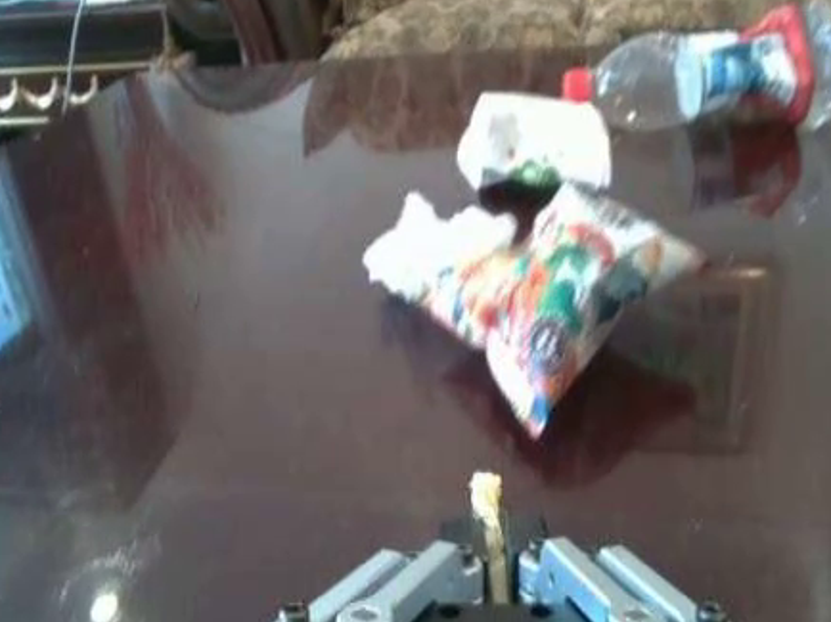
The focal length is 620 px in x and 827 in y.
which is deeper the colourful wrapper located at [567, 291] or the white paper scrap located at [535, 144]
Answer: white paper scrap
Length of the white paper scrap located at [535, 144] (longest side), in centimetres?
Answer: 10.7
